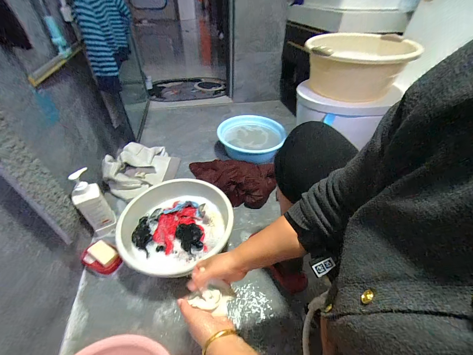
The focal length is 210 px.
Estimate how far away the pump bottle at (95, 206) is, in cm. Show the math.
Opposite edges: (72, 172), (108, 233)
Real size ≈ 25.2 cm
Apparent size = √((108 - 72)² + (233 - 172)²) = 71 px
Distance from the camera = focal length · real size / apparent size = 210 · 25.2 / 71 = 74.5 cm
